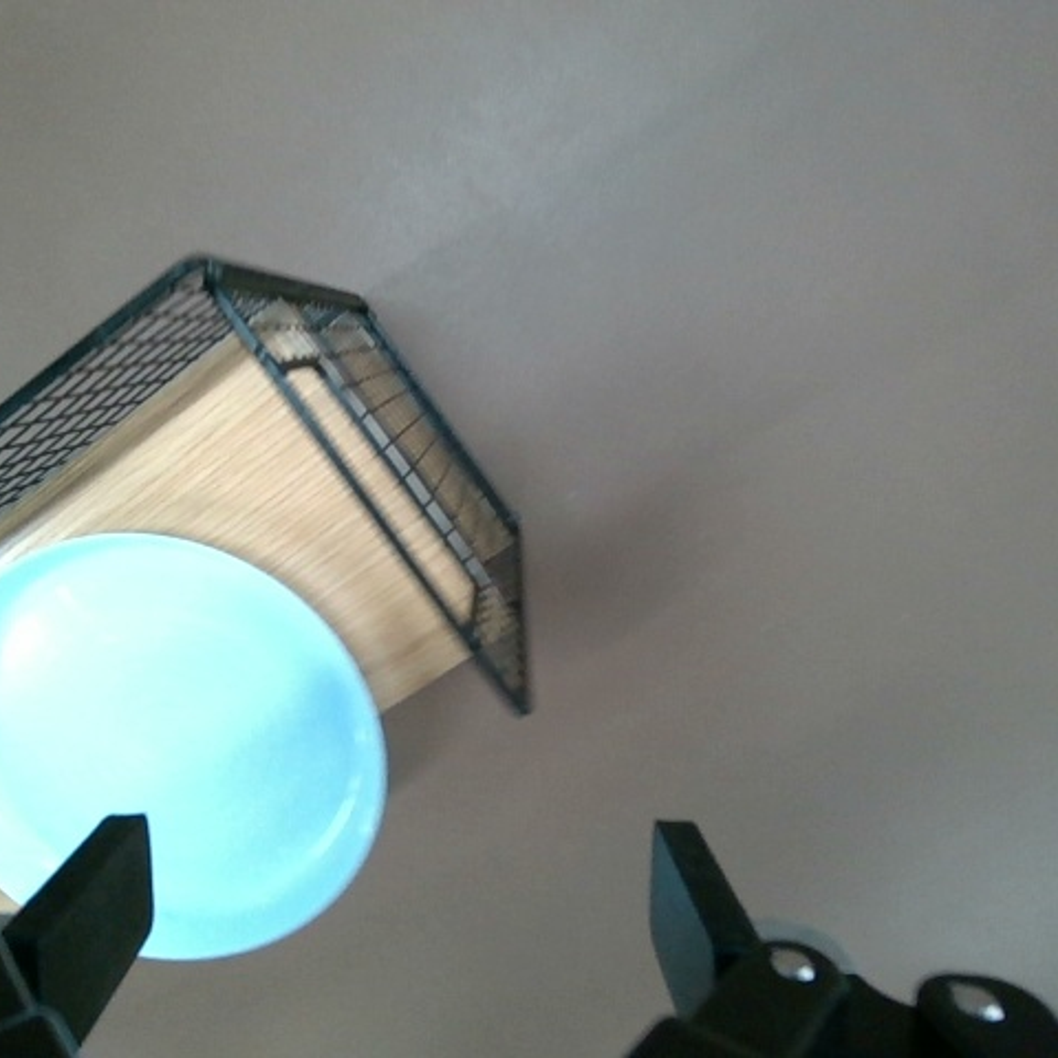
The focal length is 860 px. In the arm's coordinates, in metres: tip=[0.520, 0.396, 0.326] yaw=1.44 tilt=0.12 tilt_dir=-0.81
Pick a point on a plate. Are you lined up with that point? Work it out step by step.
Plate: at (124, 671)
Spot straight below the gripper: (468, 590)
Error right in the picture ≈ -0.139 m
Error up in the picture ≈ -0.033 m
Picture right, in the arm's axes = (cos(yaw), sin(yaw)) = (cos(1.44), sin(1.44)) = (0.130, 0.991)
Picture up, in the arm's axes = (-sin(yaw), cos(yaw)) = (-0.991, 0.130)
Move = error right × picture right + error up × picture up = -0.139 × (0.130, 0.991) + (-0.033) × (-0.991, 0.130) = (0.015, -0.142) m
New position = tip + move = (0.520, 0.396) + (0.015, -0.142) = (0.535, 0.254) m
Distance to move = √(0.015² + (-0.142)²) = 0.143 m
Lined up (within 0.02 m)? 0.143 ≥ 0.02, so no
